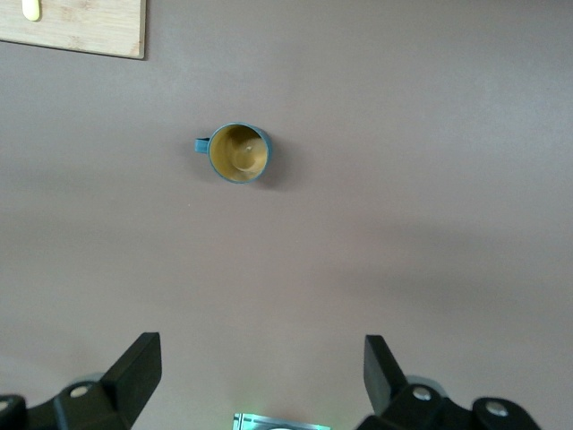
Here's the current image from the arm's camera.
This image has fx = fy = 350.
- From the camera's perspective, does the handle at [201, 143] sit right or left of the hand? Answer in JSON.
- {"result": "left"}
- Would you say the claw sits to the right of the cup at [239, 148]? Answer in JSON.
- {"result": true}
